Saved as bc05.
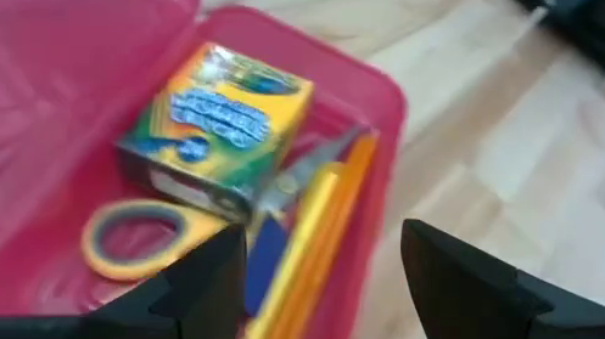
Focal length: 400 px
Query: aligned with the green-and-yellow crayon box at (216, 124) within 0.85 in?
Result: No.
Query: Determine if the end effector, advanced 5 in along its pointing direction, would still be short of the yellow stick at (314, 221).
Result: No.
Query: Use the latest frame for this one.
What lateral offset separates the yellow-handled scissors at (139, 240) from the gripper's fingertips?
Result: 3.3 in left.
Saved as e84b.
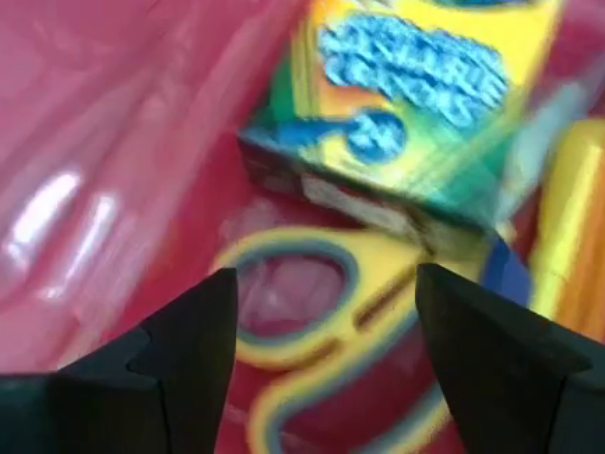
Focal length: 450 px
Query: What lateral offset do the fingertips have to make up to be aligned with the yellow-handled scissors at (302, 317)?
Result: 0.2 in left.
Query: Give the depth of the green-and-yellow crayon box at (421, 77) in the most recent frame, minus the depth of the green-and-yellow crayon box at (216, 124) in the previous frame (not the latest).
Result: -3.0 in.
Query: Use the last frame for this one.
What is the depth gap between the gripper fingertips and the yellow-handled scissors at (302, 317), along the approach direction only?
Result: Around 0.8 in.
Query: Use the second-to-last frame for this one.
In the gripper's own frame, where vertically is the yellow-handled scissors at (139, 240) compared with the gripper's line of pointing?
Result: 1.7 in down.
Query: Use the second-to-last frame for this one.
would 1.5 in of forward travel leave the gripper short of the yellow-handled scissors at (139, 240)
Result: Yes.
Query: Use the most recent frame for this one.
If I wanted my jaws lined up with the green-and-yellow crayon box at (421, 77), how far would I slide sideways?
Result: 1.1 in right.
